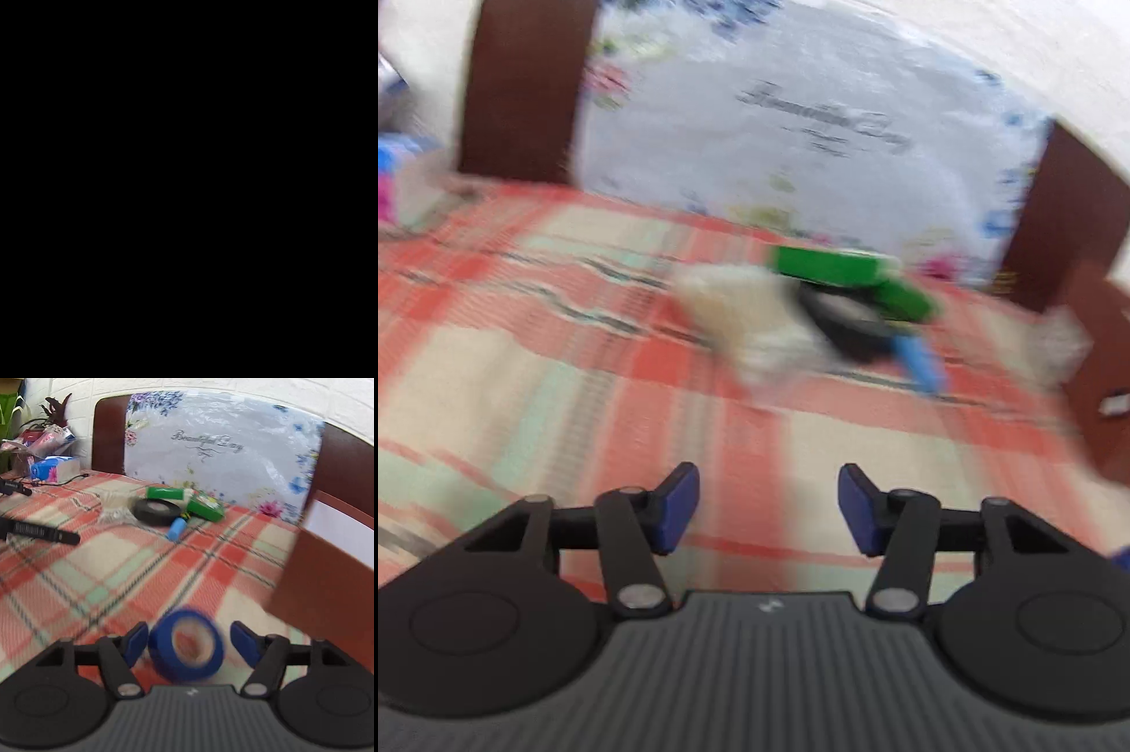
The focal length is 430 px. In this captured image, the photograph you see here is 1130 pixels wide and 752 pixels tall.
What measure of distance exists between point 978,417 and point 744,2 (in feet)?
1.320

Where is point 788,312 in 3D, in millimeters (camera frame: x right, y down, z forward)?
(19, -35, 240)

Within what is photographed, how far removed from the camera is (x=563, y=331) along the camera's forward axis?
0.213 metres

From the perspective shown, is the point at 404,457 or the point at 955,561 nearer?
the point at 404,457

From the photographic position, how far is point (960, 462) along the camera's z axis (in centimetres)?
21.5

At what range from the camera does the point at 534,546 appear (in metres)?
0.072

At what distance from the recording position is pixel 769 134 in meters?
0.366

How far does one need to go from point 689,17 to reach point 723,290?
293mm

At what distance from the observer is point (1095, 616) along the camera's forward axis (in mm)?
43

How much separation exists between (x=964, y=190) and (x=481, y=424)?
46.8 centimetres

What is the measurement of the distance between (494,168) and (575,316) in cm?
31.2

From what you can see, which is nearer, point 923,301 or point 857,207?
point 923,301

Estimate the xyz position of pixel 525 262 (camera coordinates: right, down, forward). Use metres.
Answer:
(-0.151, -0.074, 0.250)

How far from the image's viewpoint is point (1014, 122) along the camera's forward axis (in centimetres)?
34.1

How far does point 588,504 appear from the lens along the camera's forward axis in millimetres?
145

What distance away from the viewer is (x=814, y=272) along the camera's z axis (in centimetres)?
27.4

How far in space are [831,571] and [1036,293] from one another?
491 millimetres

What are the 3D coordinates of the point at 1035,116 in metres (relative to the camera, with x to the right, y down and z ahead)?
(0.304, -0.284, 0.332)

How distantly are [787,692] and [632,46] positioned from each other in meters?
0.452

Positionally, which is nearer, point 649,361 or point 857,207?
point 649,361

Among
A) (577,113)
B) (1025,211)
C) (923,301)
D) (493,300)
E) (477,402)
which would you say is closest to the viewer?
(477,402)

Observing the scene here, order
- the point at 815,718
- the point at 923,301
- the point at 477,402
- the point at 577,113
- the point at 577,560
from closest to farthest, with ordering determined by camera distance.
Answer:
1. the point at 815,718
2. the point at 577,560
3. the point at 477,402
4. the point at 923,301
5. the point at 577,113

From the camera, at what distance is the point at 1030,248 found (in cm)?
42.7
